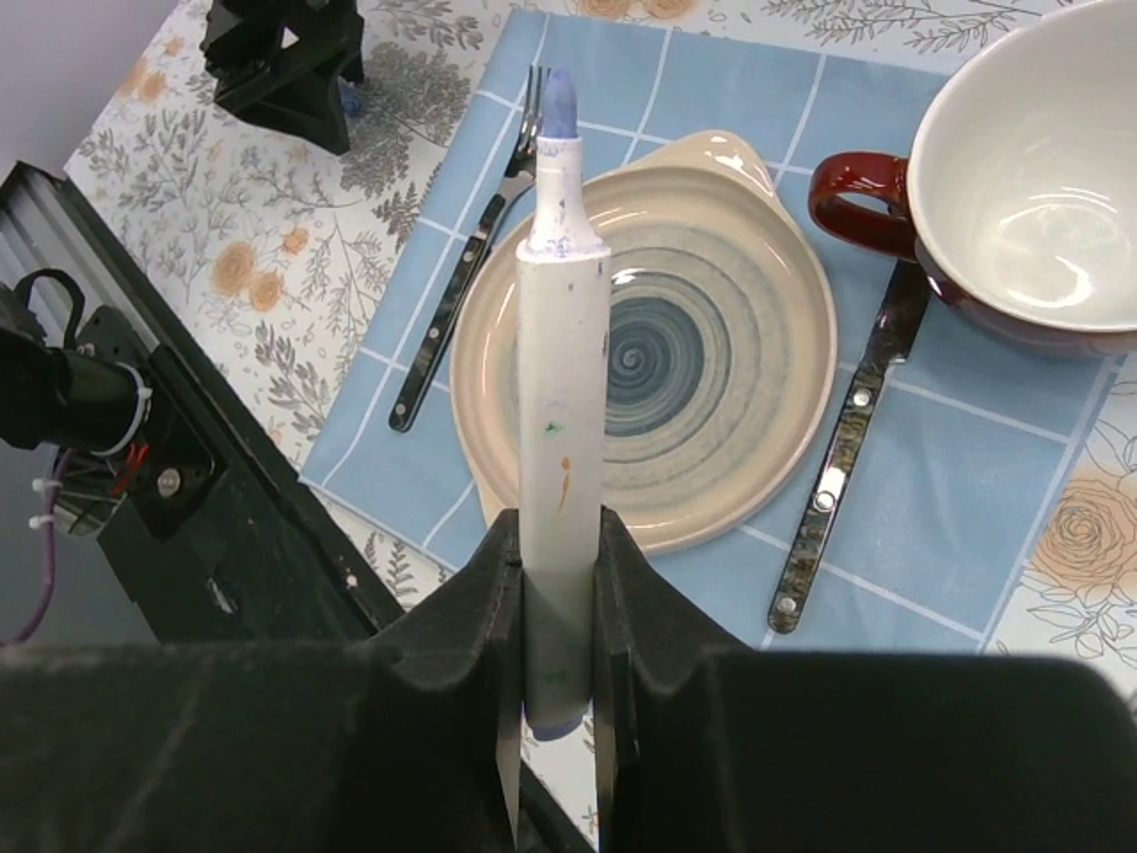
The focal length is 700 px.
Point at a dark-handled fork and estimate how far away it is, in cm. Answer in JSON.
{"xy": [519, 176], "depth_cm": 39.0}
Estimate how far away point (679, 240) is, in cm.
33.6
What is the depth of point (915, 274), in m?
0.296
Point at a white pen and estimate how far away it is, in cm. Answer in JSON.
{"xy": [562, 258], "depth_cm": 8.8}
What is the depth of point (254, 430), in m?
0.442
